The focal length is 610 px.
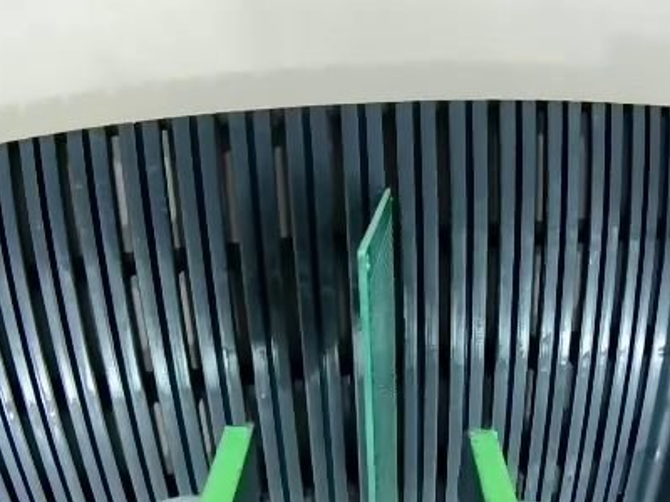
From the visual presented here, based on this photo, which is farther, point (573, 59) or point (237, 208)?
point (573, 59)

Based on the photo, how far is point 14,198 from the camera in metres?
0.164

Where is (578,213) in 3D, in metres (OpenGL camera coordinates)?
(0.079, 0.013, -0.183)

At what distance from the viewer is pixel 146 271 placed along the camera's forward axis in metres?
0.172

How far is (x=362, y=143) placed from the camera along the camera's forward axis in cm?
17.2

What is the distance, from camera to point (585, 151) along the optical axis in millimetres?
178

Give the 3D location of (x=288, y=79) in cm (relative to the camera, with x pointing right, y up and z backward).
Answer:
(-1.5, 5.4, -18.3)

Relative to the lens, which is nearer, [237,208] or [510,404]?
[237,208]

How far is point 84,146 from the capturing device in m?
0.163

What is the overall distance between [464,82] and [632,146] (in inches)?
2.32

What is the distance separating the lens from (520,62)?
189mm

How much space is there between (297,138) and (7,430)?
14.0 cm

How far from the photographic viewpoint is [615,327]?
192 mm

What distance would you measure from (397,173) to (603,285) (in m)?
0.080

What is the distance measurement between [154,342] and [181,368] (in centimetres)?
1.2

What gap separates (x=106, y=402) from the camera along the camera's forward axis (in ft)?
0.606

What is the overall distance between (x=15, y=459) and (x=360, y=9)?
0.635ft

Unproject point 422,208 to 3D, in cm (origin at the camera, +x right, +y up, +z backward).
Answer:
(2.6, 1.3, -17.5)

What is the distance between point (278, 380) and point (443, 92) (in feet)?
0.349

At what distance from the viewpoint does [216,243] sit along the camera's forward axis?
6.78 inches
